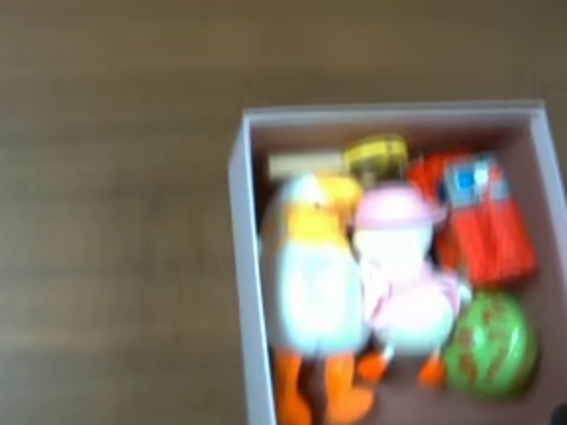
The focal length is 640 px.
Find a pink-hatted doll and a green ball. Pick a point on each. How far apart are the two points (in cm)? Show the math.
Pink-hatted doll: pixel (416, 296), depth ≈ 37.5 cm
Green ball: pixel (495, 345), depth ≈ 37.7 cm
Gap in the image plane ≈ 5.6 cm
Depth gap = 37.7 - 37.5 = 0.2 cm
Total distance = √(gap in the image plane² + depth gap²) = √(5.6² + 0.2²) = 5.6 cm
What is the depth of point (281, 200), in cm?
41.4
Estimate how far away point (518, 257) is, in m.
0.39
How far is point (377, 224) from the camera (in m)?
0.39
